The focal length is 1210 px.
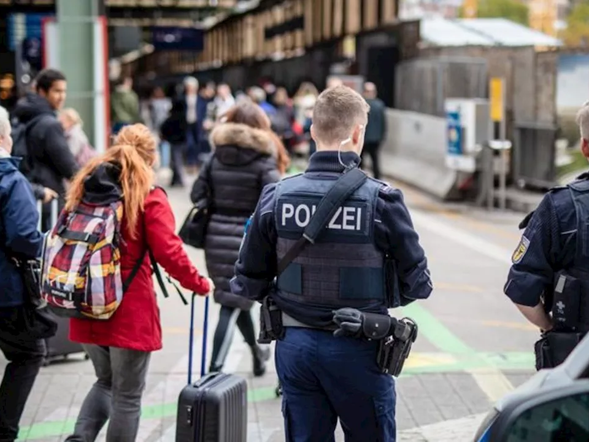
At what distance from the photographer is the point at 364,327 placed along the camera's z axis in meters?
4.15

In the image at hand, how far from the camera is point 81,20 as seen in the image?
16217 millimetres

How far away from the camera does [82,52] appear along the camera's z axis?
1623cm

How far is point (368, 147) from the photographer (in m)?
21.6

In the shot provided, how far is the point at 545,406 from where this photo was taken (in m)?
2.40

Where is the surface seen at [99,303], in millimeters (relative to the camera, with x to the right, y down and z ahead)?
(-869, 367, 5373)

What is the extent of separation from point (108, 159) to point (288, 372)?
176 centimetres

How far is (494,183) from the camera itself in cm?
2048

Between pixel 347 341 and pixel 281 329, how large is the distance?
26cm

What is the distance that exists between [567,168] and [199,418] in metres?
14.4

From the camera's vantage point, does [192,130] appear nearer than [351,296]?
No

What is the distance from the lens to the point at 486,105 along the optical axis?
18.4m

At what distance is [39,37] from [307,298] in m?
24.3

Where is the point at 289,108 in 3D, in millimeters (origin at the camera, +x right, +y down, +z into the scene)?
(-117, -2540, 27192)

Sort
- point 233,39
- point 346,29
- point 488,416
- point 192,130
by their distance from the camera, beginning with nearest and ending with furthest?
point 488,416, point 192,130, point 346,29, point 233,39

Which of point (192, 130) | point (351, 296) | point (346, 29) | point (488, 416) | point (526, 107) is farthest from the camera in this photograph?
point (346, 29)

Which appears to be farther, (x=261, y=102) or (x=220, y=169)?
(x=261, y=102)

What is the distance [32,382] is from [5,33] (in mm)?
53638

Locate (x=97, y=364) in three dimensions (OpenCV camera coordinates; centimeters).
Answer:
(-93, 68, 574)

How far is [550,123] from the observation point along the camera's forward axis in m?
18.7

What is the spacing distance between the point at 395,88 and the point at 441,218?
37.7ft

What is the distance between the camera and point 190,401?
4.67 metres
